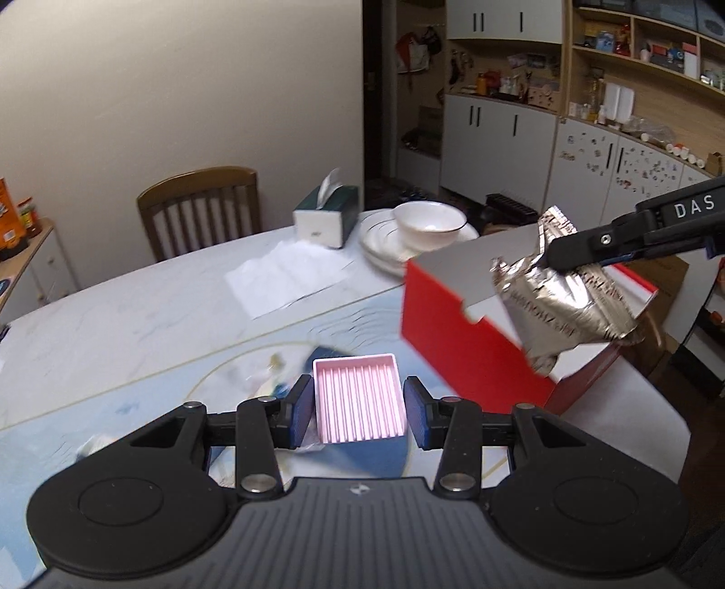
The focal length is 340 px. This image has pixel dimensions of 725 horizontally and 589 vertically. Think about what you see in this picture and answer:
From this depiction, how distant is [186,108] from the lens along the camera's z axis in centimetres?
92.8

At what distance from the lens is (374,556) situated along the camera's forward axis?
0.042 metres

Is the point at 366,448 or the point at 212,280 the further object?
the point at 212,280

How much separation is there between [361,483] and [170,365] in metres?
0.408

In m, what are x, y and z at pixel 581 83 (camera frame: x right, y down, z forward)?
(1.381, -1.360, 1.440)

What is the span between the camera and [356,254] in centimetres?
59.4

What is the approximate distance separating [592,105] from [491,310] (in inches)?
80.82

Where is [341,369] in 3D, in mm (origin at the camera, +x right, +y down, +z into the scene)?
(-9, 33, 165)

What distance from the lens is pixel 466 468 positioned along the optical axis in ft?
0.214

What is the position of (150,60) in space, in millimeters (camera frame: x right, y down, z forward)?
(-701, -811, 756)

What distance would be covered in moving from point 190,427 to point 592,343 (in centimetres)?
20.6

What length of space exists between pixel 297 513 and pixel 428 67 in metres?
3.200

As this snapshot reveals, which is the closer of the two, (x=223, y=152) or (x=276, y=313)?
(x=276, y=313)

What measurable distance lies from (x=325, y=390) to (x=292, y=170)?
127.7 centimetres

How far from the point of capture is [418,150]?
2.797 meters

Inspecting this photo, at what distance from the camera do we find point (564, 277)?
173mm

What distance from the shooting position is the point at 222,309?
474mm

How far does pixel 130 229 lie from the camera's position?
1.039m

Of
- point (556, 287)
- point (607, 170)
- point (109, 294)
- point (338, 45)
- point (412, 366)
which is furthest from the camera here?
point (607, 170)

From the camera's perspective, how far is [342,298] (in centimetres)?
49.5

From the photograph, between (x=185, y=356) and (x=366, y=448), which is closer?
(x=366, y=448)

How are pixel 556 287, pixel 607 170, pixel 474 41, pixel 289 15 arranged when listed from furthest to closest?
1. pixel 474 41
2. pixel 607 170
3. pixel 289 15
4. pixel 556 287

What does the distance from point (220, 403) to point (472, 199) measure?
2.521 metres
